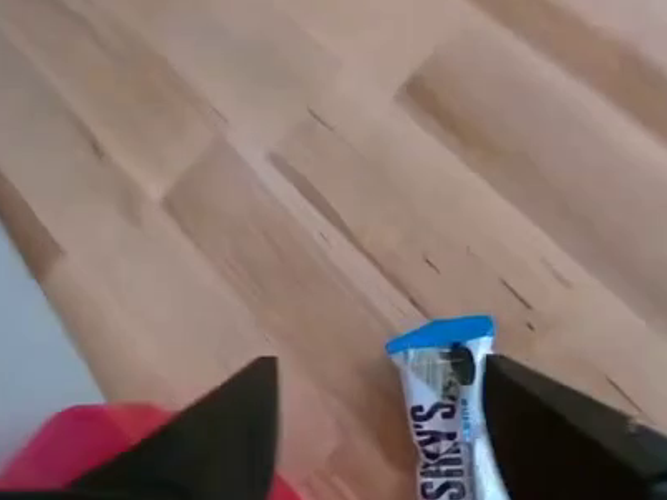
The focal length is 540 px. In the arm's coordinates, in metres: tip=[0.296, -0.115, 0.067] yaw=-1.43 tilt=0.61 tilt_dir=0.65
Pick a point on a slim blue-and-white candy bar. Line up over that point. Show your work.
Slim blue-and-white candy bar: pixel (447, 470)
Spot straight below the gripper: (432, 376)
Offset right in the picture ≈ 0.003 m
Offset up in the picture ≈ -0.029 m
Picture right, in the arm's axes = (cos(yaw), sin(yaw)) = (cos(-1.43), sin(-1.43)) = (0.140, -0.990)
Picture up, in the arm's axes = (-sin(yaw), cos(yaw)) = (0.990, 0.140)
Move = offset right · picture right + offset up · picture up = 0.003 · (0.140, -0.990) + (-0.029) · (0.990, 0.140) = (-0.028, -0.007) m
Target = tip + move = (0.296, -0.115) + (-0.028, -0.007) = (0.268, -0.122) m
Length of the move = √((-0.028)² + (-0.007)²) = 0.029 m
Lined up before the move (within 0.02 m)? 0.029 ≥ 0.02, so no
